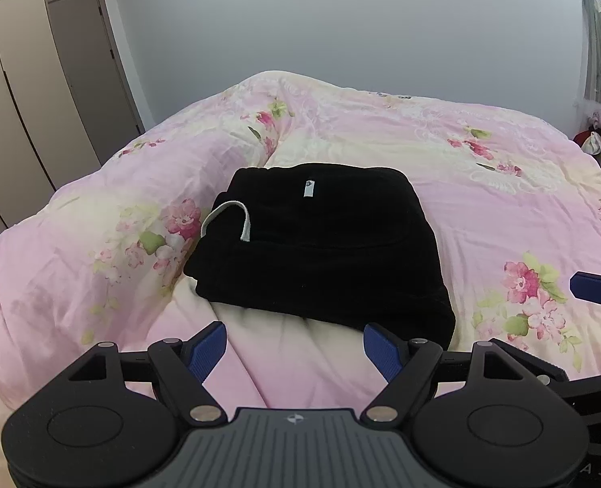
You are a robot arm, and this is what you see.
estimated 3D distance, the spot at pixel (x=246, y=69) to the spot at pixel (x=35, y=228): 2053 mm
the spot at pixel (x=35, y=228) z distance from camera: 297 mm
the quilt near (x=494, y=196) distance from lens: 490 mm
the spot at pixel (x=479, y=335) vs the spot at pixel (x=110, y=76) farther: the spot at pixel (x=110, y=76)
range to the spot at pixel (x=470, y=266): 384 mm
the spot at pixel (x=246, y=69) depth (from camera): 1914 mm
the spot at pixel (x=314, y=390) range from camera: 281 mm
